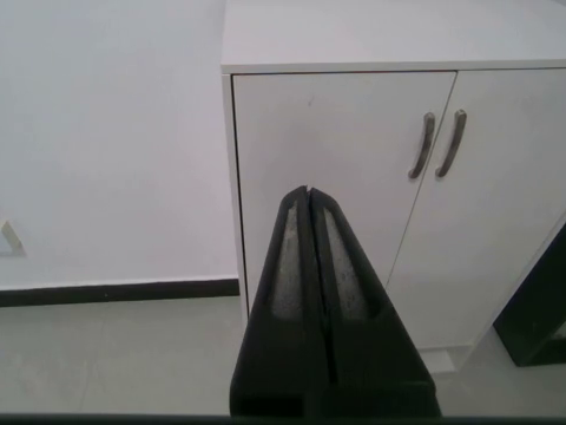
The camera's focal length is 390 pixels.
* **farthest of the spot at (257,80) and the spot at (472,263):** spot at (472,263)
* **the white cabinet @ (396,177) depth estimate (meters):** 0.573
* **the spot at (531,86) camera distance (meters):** 0.495
